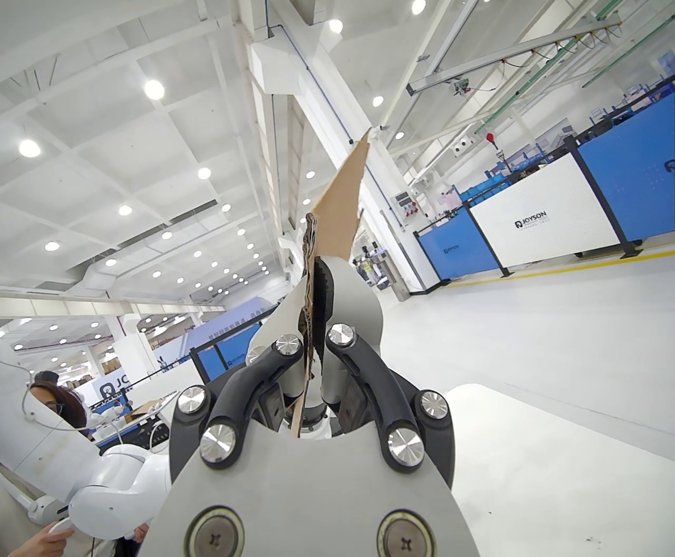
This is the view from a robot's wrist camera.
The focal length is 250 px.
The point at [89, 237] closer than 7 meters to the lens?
Yes
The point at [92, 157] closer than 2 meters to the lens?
No
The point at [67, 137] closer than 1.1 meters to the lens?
No
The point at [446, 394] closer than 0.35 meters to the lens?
No
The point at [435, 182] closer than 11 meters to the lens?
Yes
